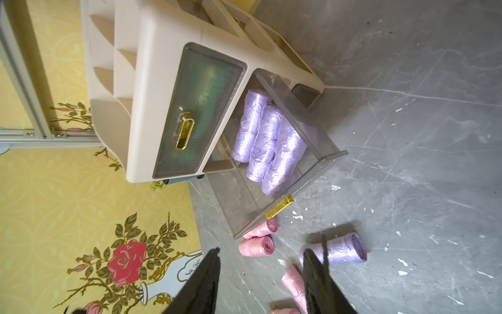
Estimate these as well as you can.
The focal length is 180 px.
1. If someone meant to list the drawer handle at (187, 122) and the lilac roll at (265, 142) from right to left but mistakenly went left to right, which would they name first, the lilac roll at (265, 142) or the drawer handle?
the drawer handle
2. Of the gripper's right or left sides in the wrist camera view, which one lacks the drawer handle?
right
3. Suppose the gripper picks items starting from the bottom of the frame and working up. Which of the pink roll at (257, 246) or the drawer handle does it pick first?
the pink roll
